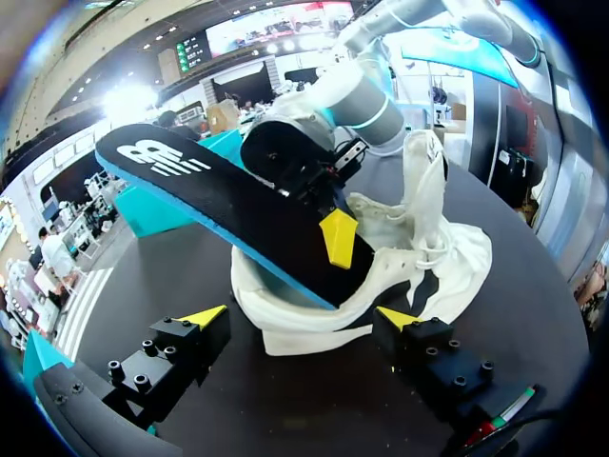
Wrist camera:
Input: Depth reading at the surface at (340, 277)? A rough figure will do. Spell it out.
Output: Fourteen centimetres.
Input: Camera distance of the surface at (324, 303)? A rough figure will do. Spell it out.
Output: Twelve centimetres.
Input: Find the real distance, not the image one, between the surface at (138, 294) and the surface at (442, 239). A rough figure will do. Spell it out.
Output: Forty-five centimetres.
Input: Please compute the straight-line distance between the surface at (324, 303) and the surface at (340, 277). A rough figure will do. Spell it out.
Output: Two centimetres.
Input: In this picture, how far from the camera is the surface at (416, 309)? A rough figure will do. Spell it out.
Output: Fourteen centimetres.
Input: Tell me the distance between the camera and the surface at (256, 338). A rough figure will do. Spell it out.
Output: Twenty centimetres.
